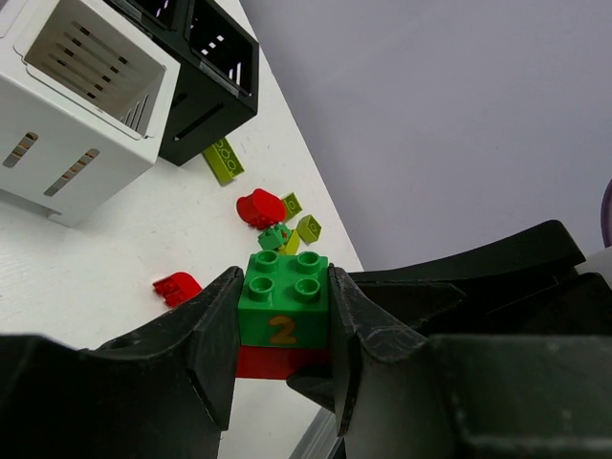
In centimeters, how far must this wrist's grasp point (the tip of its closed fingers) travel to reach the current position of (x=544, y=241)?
11.2

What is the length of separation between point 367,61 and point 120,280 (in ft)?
1.842

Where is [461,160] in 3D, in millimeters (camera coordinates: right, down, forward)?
(281, -126, 645)

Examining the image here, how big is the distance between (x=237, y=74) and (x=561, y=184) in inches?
20.66

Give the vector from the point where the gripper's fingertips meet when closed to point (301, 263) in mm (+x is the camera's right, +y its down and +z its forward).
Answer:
(6, -5, -7)

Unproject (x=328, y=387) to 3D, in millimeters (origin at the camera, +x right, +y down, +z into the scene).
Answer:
(11, 56, 137)

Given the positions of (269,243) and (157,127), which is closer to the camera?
(157,127)

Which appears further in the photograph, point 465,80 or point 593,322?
point 465,80

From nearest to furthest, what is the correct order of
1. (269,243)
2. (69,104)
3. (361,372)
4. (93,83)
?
(361,372) < (69,104) < (93,83) < (269,243)

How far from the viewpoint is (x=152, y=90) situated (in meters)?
0.286

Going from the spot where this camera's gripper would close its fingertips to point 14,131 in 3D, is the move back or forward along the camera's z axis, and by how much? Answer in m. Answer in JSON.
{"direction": "forward", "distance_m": 0.074}

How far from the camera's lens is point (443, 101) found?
24.96 inches

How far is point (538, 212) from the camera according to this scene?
0.613m

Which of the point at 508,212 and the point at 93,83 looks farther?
the point at 508,212

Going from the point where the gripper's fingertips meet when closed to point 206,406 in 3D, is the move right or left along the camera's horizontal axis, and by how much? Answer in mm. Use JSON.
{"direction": "left", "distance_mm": 17}

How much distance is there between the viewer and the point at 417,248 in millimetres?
723

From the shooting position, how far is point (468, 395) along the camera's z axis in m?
0.031

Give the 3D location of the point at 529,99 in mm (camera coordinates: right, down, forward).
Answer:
(358, -207, 578)

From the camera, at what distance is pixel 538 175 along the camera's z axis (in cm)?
59.9

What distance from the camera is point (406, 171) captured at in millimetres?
692

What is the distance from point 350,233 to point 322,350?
2.136ft

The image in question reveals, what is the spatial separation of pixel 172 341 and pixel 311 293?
0.060 metres

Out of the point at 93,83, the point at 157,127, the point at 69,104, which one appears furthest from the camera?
the point at 93,83

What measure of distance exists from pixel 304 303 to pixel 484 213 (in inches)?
24.26

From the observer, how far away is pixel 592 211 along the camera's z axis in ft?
1.898

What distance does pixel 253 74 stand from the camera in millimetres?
388

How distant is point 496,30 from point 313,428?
641mm
